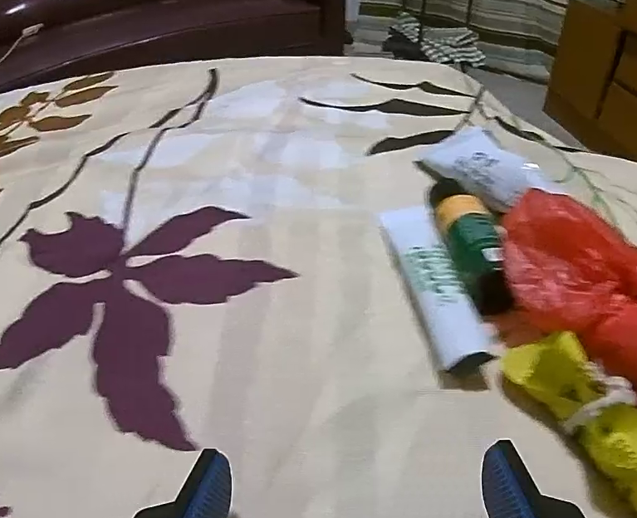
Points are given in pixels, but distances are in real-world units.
* **point 633,86 → point 226,474 length:** 1.672 m
* **distance camera to point 633,86:** 1.312 m
* **lens-to-point 148,143 distance:** 0.283 m
* **viewer distance to point 561,57:** 1.627 m
* **3D distance between point 286,134 and point 139,16:** 1.654 m
* **nearest pick (point 286,134, point 139,16):** Point 286,134
* **camera distance point 448,424 minus point 226,474:** 0.039 m
* **point-to-point distance point 148,143–point 561,57:** 1.798 m
